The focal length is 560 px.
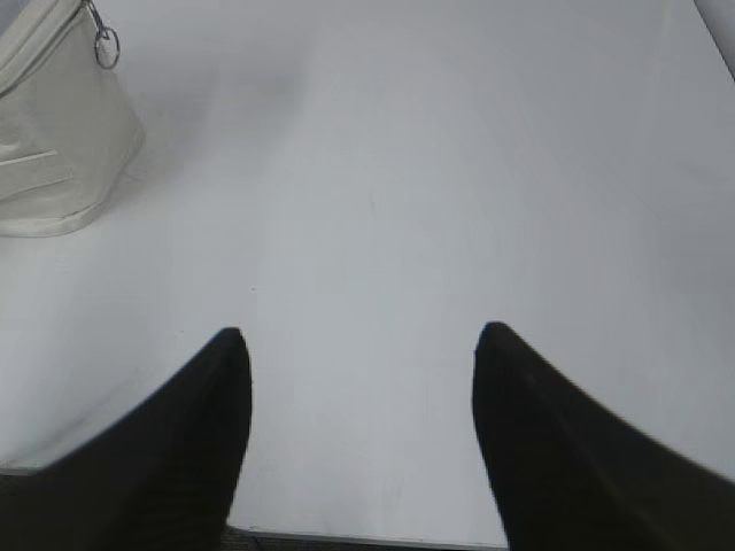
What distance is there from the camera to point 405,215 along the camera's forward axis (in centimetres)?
39.7

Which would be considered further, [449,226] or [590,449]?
[449,226]

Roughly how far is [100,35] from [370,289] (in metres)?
0.248

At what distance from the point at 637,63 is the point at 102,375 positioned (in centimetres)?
46.3

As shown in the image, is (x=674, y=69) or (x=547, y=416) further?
(x=674, y=69)

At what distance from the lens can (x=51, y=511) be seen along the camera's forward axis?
0.062m

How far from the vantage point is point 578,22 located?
505 millimetres

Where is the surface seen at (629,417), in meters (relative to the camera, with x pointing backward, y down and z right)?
(-0.308, 0.088, 0.141)

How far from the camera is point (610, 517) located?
0.198 feet

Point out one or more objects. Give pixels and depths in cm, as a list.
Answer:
- bag [57,127]: 35.5 cm

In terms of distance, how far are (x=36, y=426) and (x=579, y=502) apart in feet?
1.142

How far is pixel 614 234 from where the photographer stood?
14.77 inches

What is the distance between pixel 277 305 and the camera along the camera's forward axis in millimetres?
364

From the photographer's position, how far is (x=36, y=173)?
0.368 m

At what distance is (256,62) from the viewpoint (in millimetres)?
507

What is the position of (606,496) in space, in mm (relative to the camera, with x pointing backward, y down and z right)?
(-63, 27, 26)

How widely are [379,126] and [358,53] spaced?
0.316 ft
